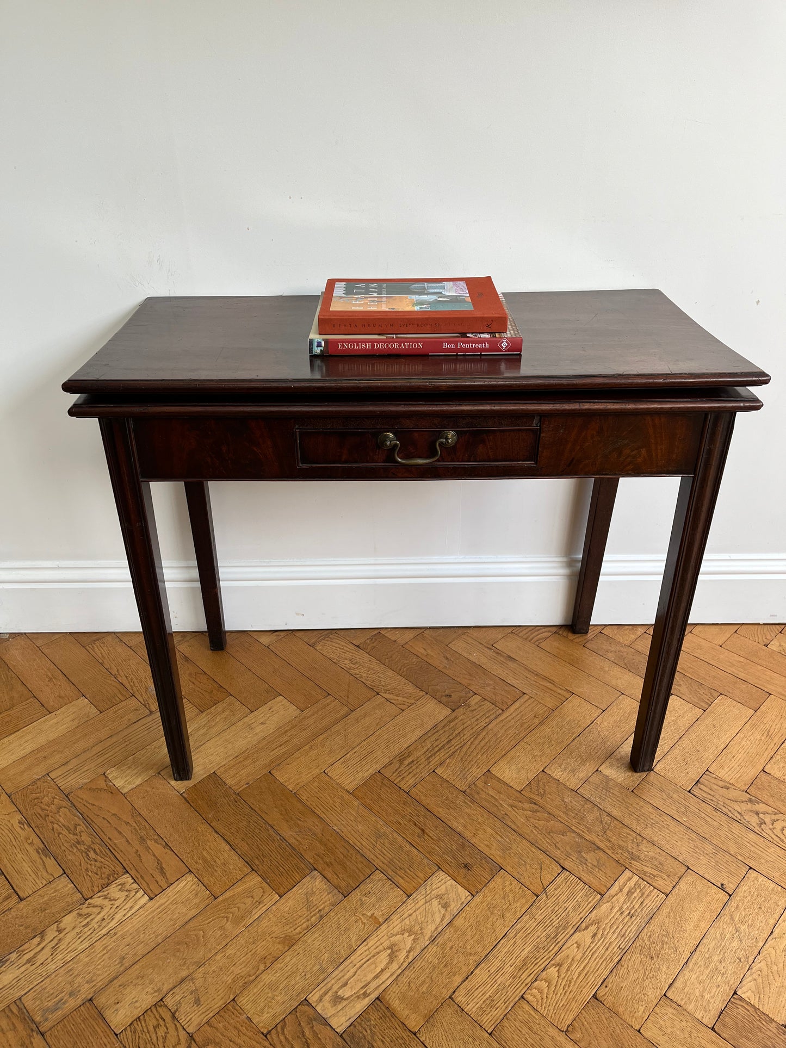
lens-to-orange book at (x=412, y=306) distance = 143 cm
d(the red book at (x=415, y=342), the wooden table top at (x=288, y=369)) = 17 cm
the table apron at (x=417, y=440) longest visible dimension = 75 cm
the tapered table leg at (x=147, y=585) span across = 4 cm
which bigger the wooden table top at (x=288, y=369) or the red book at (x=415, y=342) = the wooden table top
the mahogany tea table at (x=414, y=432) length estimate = 91 cm
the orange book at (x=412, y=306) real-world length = 25 cm
